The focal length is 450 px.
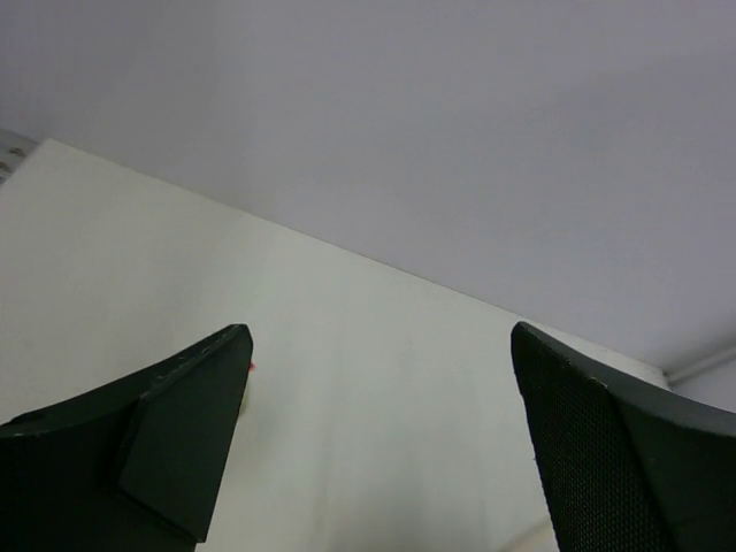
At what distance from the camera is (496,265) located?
2.263ft

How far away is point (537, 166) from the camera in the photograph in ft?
1.804

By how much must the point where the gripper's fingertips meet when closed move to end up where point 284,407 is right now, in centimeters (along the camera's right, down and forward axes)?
(-10.0, 12.6, 34.9)

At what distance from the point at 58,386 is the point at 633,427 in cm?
48.2

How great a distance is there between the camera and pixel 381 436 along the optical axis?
0.531 meters

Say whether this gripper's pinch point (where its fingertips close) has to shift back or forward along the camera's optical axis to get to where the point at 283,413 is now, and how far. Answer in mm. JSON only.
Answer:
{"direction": "forward", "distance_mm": 345}

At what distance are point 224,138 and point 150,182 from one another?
0.130 m

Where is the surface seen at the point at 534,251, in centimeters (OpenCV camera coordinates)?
(23.7, -3.8, 66.2)

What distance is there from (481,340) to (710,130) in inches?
15.58

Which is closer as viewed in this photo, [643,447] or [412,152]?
[643,447]

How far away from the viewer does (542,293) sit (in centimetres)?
73.4

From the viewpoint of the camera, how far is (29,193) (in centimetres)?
50.9

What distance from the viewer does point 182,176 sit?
59.8 cm

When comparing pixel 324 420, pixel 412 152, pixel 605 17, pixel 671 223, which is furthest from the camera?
pixel 671 223

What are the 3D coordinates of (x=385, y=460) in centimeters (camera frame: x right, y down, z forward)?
(1.4, 21.2, 51.6)

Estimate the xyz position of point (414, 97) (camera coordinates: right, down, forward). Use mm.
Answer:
(45, -198, 494)

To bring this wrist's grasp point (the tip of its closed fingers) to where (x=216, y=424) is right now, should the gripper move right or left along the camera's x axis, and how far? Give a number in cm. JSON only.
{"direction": "left", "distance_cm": 4.3}

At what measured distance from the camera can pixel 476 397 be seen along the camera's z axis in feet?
2.079

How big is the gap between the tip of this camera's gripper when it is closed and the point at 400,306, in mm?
522

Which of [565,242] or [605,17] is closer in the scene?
[605,17]

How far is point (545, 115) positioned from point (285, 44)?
29.2 centimetres

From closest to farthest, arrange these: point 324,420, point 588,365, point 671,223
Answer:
point 588,365 → point 324,420 → point 671,223

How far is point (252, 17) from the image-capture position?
0.442 meters

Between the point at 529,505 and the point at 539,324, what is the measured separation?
321mm

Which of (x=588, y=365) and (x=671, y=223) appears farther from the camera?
(x=671, y=223)

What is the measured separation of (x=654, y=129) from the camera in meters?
0.502

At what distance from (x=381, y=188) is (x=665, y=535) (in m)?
0.546
